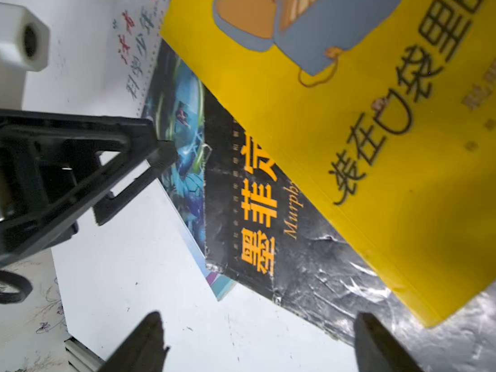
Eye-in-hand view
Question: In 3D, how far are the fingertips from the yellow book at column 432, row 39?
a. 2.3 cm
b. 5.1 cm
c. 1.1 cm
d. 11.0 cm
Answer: d

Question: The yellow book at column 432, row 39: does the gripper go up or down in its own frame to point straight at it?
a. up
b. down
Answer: a

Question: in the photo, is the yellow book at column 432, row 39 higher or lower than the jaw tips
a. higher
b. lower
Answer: a

